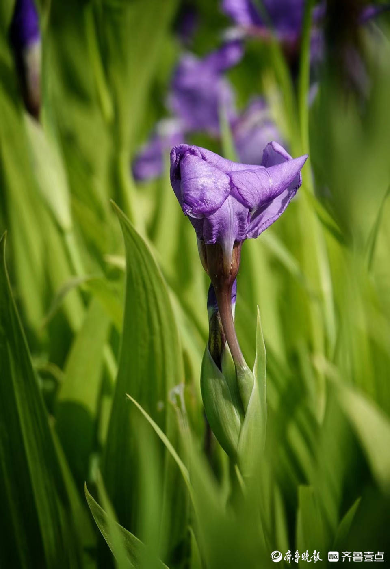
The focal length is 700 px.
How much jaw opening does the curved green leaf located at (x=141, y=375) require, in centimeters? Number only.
2.7
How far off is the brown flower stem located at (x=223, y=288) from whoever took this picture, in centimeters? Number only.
23.5
